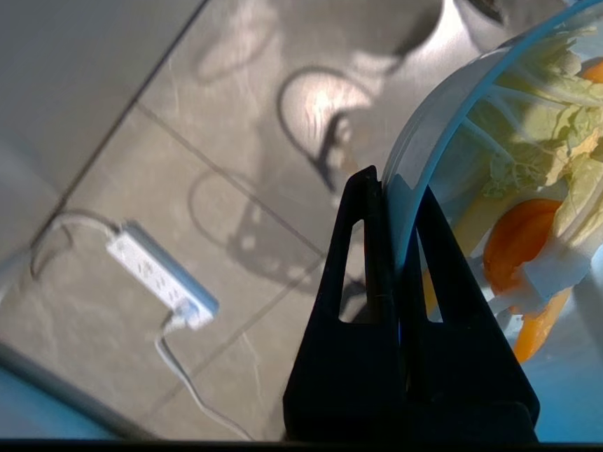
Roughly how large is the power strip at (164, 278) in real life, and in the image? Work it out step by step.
Actual size ≈ 21.4 cm
Edge pixels: (117, 233), (209, 321)
Size in pixels = √((209 − 117)² + (321 − 233)²) = 127 px
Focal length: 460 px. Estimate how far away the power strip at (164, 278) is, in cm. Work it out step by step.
Depth = focal length × actual size / size in pixels = 460 × 21.4 / 127 = 77.5 cm
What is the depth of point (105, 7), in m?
0.328
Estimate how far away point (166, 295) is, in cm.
78.1
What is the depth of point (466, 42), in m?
0.597
